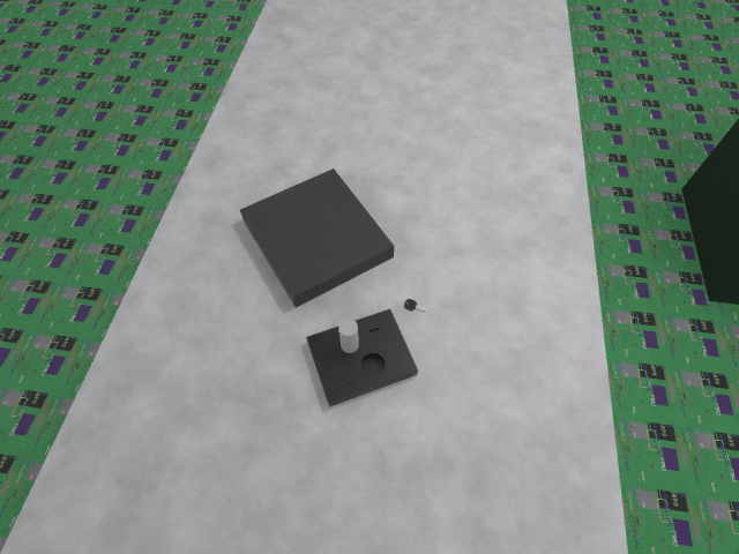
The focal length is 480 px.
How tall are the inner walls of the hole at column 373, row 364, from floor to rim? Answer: ~1.7 cm
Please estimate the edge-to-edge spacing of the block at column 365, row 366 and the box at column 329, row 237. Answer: ~7.1 cm
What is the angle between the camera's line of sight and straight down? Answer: ~32 deg
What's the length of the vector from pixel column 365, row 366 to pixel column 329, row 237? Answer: ~25.3 cm
